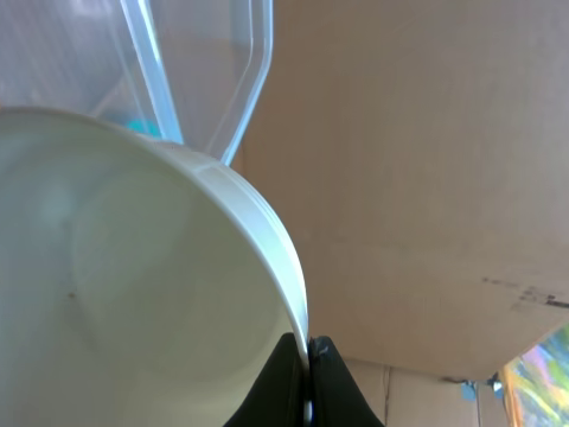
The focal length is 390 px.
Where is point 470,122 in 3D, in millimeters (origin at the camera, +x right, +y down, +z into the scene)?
(272, -132, 547)

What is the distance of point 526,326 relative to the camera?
36.69 inches

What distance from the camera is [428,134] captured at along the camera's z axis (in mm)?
578

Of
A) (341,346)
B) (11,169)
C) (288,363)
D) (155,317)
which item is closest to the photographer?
(288,363)

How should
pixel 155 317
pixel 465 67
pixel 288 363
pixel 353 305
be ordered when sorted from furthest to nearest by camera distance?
pixel 353 305
pixel 465 67
pixel 155 317
pixel 288 363

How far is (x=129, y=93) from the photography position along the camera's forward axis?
0.30 m

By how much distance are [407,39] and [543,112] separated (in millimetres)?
219

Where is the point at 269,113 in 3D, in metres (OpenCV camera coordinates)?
(-0.022, -0.159, 0.617)

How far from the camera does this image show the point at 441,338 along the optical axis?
3.510 feet

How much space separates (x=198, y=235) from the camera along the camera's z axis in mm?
126

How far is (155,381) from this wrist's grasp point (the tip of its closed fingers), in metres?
0.08

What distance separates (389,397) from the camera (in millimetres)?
1246

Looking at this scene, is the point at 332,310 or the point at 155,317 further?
the point at 332,310

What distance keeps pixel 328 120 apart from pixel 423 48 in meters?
0.17

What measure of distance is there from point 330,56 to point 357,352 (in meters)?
1.03

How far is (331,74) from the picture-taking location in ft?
1.78

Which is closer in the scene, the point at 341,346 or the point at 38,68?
the point at 38,68

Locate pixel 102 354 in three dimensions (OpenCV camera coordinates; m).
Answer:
(-0.069, 0.054, 0.150)

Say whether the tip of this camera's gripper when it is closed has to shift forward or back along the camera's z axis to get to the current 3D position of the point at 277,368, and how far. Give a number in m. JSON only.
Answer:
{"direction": "back", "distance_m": 0.022}

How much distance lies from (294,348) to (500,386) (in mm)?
1527

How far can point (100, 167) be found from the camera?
0.416 feet

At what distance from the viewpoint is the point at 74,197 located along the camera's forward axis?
133 millimetres

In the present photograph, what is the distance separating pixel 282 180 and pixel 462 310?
57.7 centimetres

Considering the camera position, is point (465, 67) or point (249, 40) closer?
point (249, 40)

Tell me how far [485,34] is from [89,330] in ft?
1.69

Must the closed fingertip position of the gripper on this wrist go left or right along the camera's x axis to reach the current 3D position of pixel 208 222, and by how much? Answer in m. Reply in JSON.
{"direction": "left", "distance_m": 0.028}

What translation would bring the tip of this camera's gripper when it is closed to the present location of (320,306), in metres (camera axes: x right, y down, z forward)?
(0.099, 0.229, 0.987)
